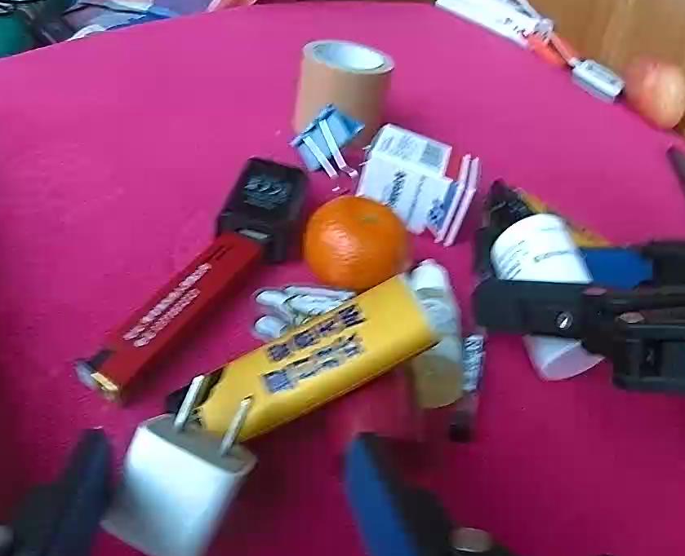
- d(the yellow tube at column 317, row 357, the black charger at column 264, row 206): 8.2 cm.
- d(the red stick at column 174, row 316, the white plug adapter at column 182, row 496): 7.1 cm.
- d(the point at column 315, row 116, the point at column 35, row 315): 17.4 cm.
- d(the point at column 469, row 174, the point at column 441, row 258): 4.0 cm.
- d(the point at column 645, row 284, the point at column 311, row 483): 16.4 cm.
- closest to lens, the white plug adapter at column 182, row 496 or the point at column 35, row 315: The white plug adapter at column 182, row 496.
